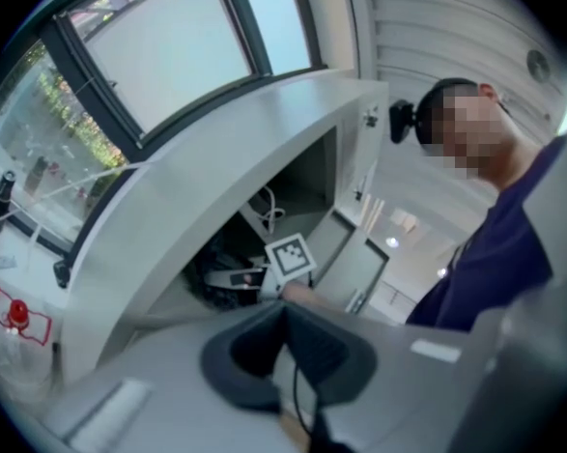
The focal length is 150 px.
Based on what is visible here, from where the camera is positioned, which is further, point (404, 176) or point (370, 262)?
point (404, 176)

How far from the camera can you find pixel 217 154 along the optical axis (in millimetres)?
200

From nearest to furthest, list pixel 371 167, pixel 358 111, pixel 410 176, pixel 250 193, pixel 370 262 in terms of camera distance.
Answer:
pixel 250 193 < pixel 358 111 < pixel 370 262 < pixel 371 167 < pixel 410 176

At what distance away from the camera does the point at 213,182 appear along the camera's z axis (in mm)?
155

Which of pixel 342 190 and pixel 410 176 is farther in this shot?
pixel 410 176

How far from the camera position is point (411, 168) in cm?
128.5

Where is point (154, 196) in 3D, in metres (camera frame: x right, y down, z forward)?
(-0.217, -0.052, 0.195)

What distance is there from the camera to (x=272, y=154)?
16.0 centimetres

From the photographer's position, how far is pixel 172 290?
0.696ft

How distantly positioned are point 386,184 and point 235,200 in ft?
6.389

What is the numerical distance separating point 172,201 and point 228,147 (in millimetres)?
114

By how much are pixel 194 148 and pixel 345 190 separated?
42.3cm

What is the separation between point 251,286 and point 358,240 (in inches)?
12.68

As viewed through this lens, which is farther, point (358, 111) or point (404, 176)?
point (404, 176)

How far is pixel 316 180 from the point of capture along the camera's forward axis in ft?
1.369

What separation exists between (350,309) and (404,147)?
176.5cm

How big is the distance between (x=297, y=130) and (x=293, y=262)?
0.194 m

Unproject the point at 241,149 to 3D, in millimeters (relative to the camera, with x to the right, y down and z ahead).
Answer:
(-57, -107, 183)

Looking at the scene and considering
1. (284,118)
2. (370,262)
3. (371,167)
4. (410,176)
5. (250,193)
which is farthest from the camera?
(410,176)

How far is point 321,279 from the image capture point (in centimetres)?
35.7

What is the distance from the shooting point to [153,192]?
0.206 meters

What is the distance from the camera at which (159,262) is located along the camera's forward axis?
114 mm

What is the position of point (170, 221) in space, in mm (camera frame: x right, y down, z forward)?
(-127, -6, 140)
